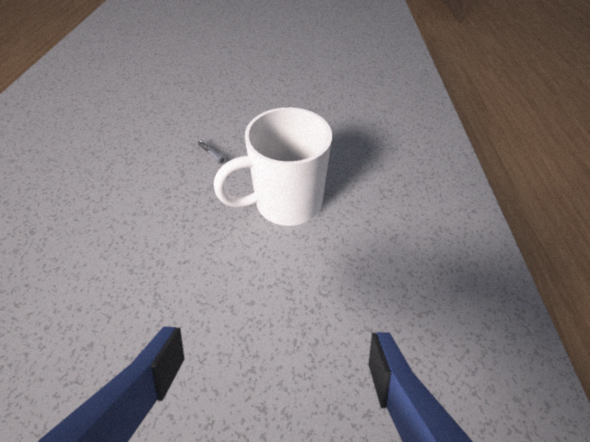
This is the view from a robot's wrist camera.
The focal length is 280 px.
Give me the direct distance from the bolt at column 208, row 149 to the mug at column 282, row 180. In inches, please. 6.0 inches
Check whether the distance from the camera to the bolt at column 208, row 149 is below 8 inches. no
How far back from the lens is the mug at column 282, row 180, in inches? 9.1 inches
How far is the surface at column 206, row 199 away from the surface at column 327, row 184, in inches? 5.4 inches
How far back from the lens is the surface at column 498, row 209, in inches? 11.9 inches
